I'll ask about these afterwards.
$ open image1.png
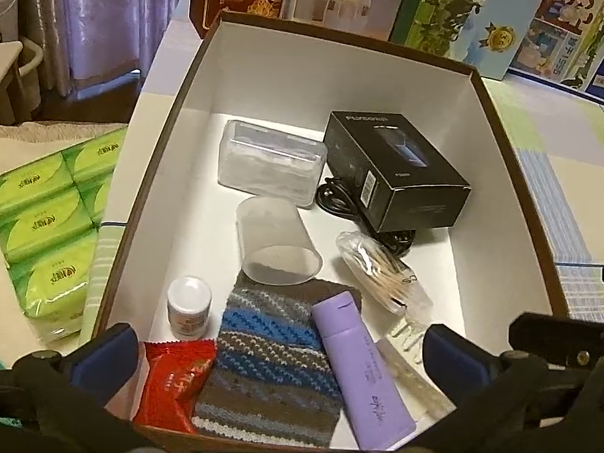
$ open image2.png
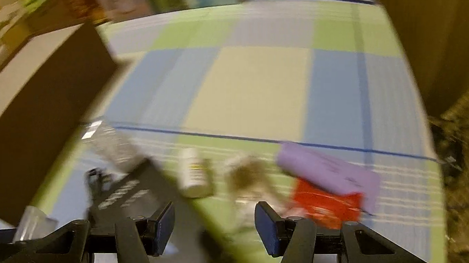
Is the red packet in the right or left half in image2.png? Right
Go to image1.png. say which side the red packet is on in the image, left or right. Left
